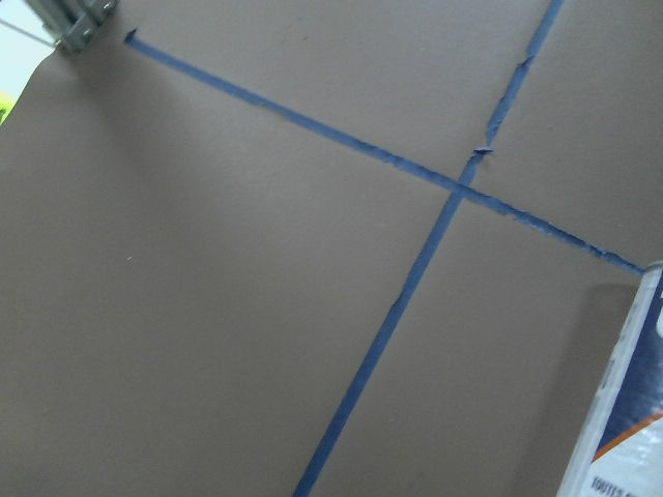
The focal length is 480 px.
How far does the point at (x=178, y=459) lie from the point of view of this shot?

347 millimetres or so.

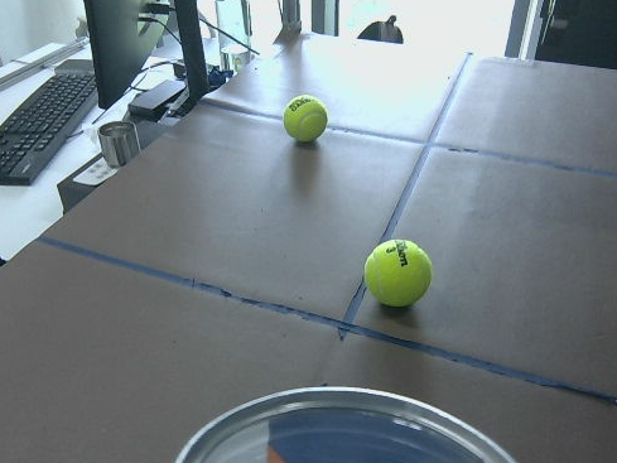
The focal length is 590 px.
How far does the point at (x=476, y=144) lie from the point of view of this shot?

902 millimetres or so.

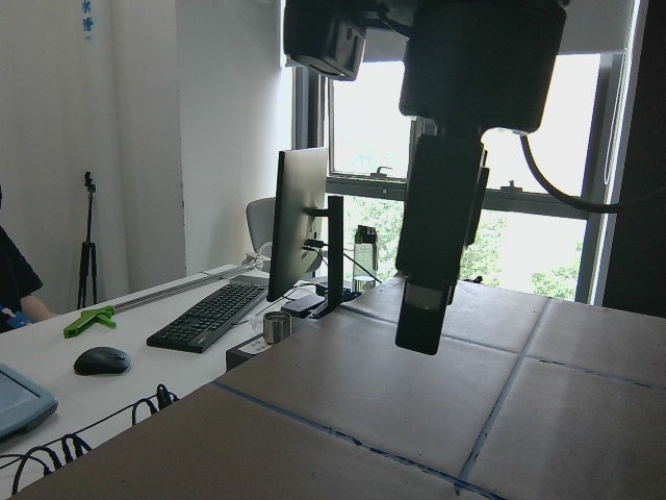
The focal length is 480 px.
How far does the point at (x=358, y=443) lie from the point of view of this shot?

627 millimetres or so.

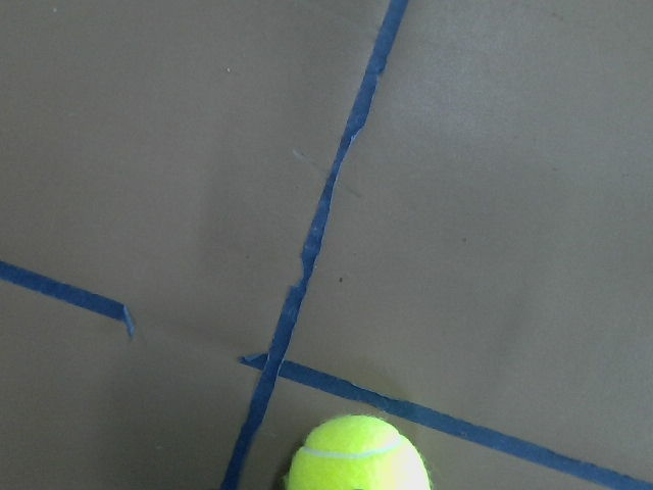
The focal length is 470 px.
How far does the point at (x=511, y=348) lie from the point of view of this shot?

270 millimetres or so.

